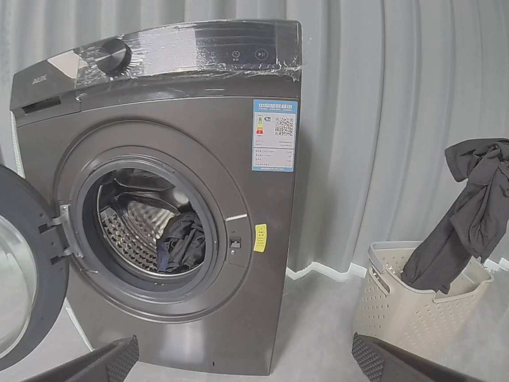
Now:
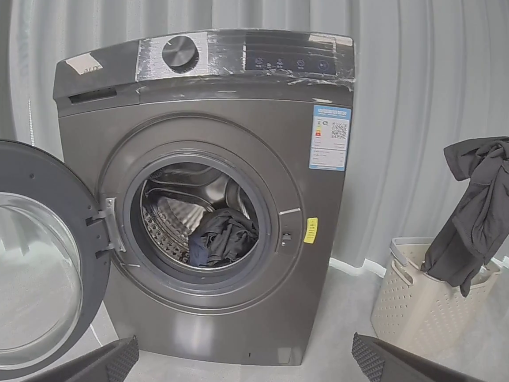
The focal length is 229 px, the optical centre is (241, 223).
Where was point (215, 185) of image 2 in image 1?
[180, 188]
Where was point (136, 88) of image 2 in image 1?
[76, 95]
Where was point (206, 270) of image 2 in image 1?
[163, 277]
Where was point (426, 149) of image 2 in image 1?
[413, 150]
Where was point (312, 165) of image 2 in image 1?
[256, 167]
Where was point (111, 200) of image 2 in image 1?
[65, 207]
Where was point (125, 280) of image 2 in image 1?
[85, 285]
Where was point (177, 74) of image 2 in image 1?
[111, 79]
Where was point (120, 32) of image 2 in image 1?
[95, 33]
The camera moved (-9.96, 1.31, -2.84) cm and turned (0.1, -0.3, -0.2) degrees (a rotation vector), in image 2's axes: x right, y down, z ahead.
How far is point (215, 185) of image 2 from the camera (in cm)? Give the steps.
Same point in image 1: (180, 188)
Lens distortion: small
With the camera's turn undone = (180, 188) rotated by (-0.1, 0.3, 0.2) degrees = (181, 188)
Parallax in x = 181 − 215 = -34 px
Pixels from centre = 181 − 241 = -60 px
Depth = (focal length × move right − pixels from centre × move ahead) ÷ parallax = (229 × (-9.96) − (-60) × (-2.84)) ÷ (-34) = (-2280.84 − 170.4) ÷ (-34) = -2451.24 ÷ (-34) = 72.1 cm
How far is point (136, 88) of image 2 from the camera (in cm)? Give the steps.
Same point in image 1: (76, 95)
Lens distortion: too large to triangulate
Estimated depth ≈ 34.7 cm
